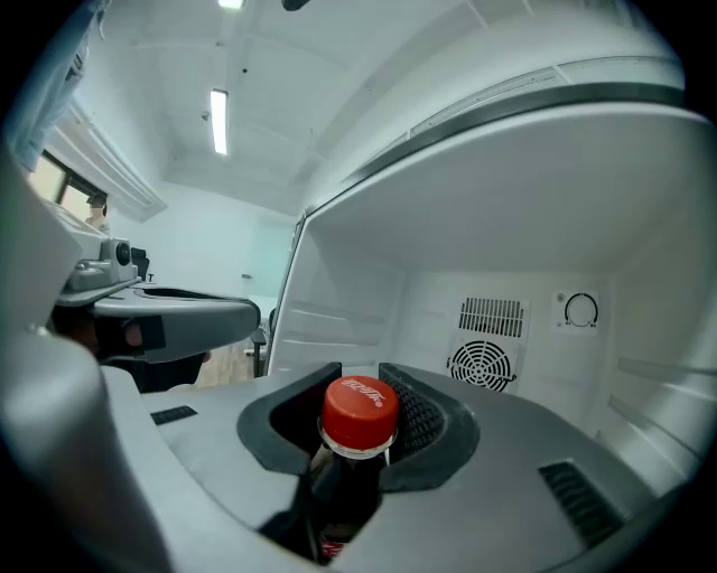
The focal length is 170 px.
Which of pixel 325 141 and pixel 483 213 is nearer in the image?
pixel 483 213

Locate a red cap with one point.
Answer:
[359,412]

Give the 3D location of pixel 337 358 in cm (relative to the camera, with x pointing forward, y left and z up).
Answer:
(25.1, 3.5, -12.0)

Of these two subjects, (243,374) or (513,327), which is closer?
(513,327)

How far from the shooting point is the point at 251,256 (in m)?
3.098

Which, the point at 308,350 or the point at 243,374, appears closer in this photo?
the point at 308,350

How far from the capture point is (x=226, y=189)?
2.719 meters

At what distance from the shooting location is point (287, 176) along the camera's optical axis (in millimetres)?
3175

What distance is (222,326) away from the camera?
8.2 cm

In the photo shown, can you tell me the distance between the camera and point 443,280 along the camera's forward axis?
270mm

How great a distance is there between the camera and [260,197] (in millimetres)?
3132

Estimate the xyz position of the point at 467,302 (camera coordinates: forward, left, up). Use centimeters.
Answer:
(23.2, -16.3, -3.2)

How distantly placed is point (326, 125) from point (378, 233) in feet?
9.529

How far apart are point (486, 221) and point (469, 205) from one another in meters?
0.025

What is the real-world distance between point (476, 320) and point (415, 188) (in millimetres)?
207

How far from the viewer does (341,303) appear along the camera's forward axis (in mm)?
250

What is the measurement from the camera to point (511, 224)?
10.7 centimetres

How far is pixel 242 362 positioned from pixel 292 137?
3417 mm
